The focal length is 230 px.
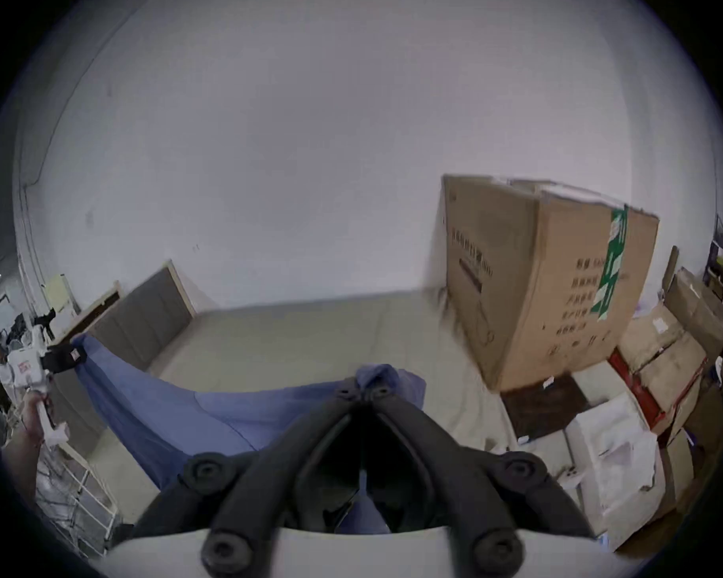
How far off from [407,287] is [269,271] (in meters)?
0.668

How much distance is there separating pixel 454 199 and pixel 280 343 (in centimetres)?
84.6

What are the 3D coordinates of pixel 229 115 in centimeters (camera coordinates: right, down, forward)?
(-57.0, -75.0, 66.5)

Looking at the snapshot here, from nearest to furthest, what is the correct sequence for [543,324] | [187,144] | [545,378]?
[543,324]
[545,378]
[187,144]

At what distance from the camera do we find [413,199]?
2.771 feet

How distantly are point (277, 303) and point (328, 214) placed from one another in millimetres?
543

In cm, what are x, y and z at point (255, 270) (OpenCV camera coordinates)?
(-52.5, -9.4, 103.4)

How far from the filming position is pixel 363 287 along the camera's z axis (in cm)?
105.2

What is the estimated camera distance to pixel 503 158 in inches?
27.88

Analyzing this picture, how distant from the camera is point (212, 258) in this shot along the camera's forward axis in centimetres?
101.4

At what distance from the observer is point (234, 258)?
1008 millimetres

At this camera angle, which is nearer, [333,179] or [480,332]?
[480,332]

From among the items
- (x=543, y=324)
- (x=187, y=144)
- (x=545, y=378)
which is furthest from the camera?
(x=187, y=144)

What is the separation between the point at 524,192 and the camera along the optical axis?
1.054ft

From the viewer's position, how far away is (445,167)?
30.14 inches

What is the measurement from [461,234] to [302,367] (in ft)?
2.307

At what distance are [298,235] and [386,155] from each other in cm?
49.8

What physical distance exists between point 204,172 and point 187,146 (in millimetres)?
184

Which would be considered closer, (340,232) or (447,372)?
(447,372)

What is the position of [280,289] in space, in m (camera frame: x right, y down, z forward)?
(-0.405, 0.004, 1.084)

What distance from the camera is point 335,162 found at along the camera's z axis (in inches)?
30.94

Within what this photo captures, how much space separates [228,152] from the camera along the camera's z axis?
75.4 cm
